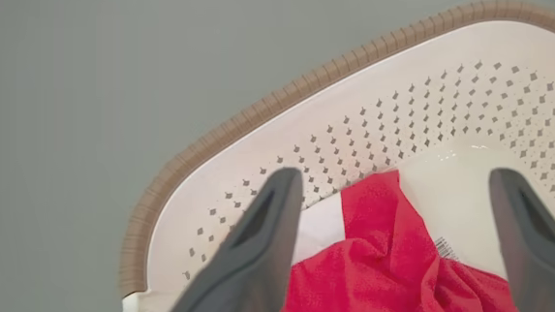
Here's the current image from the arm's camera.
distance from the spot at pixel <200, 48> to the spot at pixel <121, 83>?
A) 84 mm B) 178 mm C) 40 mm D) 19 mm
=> A
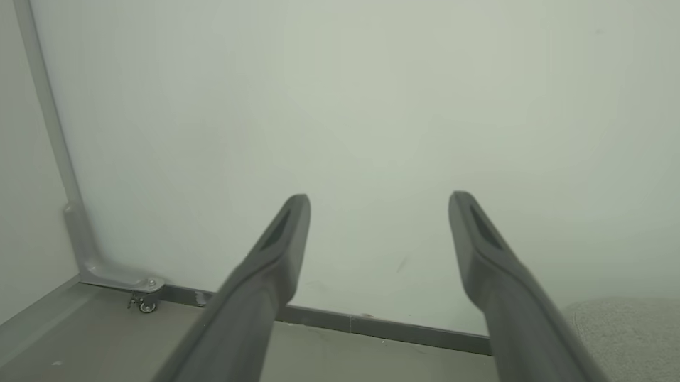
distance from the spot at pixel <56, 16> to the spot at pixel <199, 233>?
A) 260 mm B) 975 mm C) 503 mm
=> C
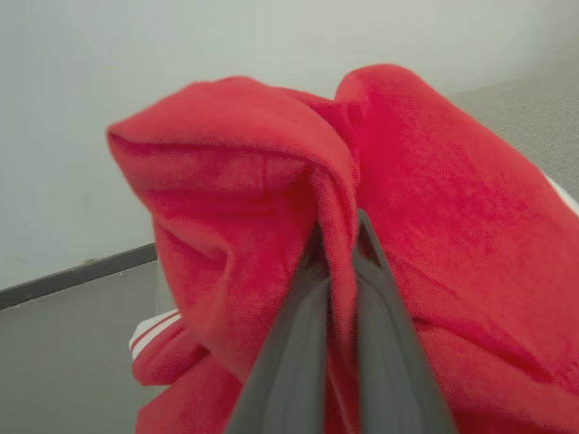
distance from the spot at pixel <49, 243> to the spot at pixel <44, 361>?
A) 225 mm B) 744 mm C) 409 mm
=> A
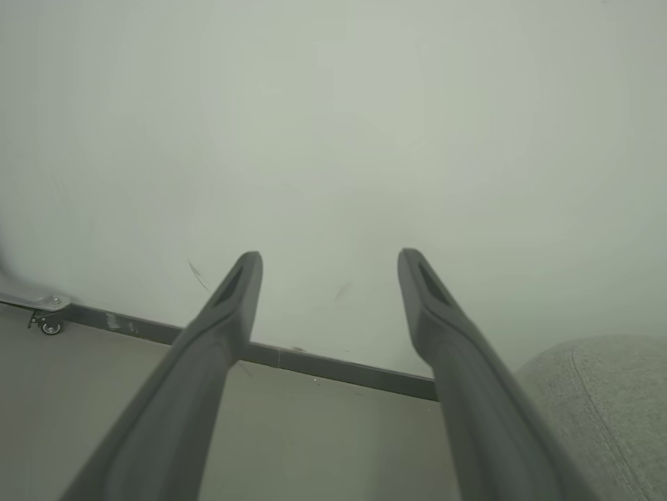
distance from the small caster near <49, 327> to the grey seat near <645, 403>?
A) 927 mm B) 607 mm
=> A
